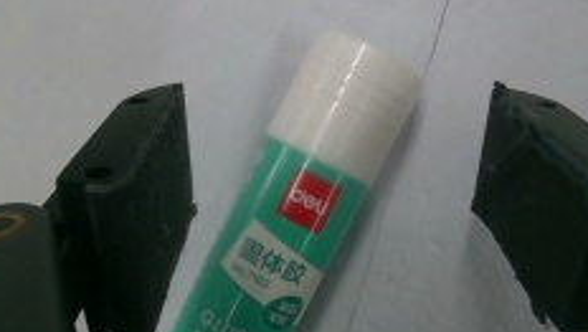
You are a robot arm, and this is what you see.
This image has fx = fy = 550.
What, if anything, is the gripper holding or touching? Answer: Nothing
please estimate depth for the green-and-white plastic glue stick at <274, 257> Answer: 11.0 centimetres
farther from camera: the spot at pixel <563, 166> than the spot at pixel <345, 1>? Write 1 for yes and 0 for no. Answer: 0
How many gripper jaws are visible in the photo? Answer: Two
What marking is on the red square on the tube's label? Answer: The red square has the brand name "deli" written in white letters.
